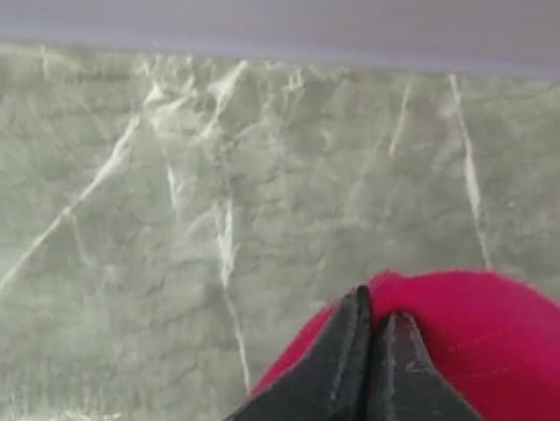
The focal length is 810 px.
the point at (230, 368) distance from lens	0.29 m
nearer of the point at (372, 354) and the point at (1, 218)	the point at (372, 354)
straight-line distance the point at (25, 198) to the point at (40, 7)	0.07 m
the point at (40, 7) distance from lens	0.31 m
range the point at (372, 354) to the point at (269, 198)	0.19 m
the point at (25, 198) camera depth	0.30 m
